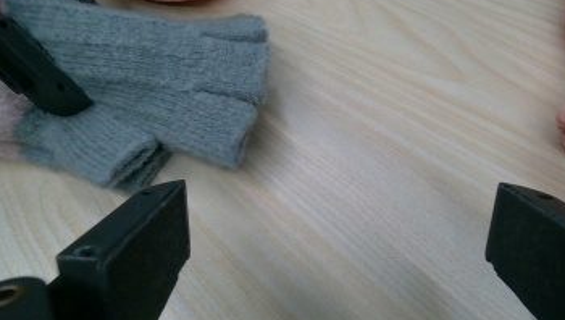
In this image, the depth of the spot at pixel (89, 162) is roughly 14.2 cm.
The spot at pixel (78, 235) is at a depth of 14.7 cm.
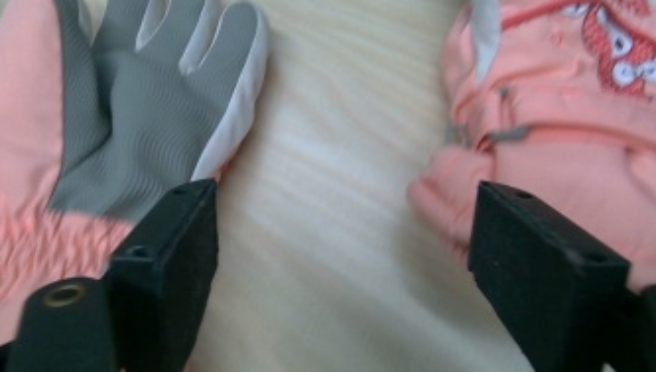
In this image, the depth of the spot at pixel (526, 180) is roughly 13.5 cm.
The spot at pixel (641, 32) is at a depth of 16.7 cm.
